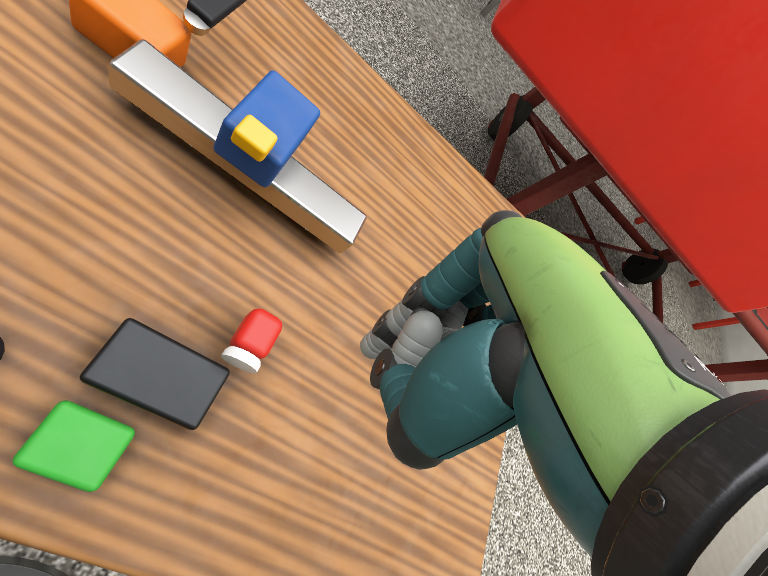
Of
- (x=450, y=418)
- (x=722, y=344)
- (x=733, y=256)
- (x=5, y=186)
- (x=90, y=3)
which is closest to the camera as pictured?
(x=450, y=418)

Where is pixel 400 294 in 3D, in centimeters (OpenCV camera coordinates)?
(2.3, 0.9, 53.3)

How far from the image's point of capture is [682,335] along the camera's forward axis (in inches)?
116.07

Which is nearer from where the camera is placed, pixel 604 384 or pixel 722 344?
pixel 604 384

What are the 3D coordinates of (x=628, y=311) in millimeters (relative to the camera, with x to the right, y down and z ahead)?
(57, 5, 89)

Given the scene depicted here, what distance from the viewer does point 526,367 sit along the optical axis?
8.7cm

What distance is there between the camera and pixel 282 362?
0.41 m

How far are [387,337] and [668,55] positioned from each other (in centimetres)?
101.3

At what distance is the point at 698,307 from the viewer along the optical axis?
10.892 ft

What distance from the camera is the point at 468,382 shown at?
9.7 cm

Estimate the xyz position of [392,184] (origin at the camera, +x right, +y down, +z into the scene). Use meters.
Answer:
(0.013, -0.157, 0.582)

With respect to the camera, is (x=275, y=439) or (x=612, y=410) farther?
(x=275, y=439)

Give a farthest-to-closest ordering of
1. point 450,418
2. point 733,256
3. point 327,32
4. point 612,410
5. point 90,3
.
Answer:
point 733,256, point 327,32, point 90,3, point 450,418, point 612,410

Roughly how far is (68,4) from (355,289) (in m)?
0.42

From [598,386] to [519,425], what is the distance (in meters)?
0.02

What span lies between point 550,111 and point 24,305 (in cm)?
306.2

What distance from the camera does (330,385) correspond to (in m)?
0.44

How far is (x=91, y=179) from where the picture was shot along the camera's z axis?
35.9cm

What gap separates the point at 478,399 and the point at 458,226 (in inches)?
22.52

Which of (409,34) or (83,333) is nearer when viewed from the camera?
(83,333)

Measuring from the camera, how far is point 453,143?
76.12 inches

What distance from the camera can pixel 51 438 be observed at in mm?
281

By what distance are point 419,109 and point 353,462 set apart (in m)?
1.78
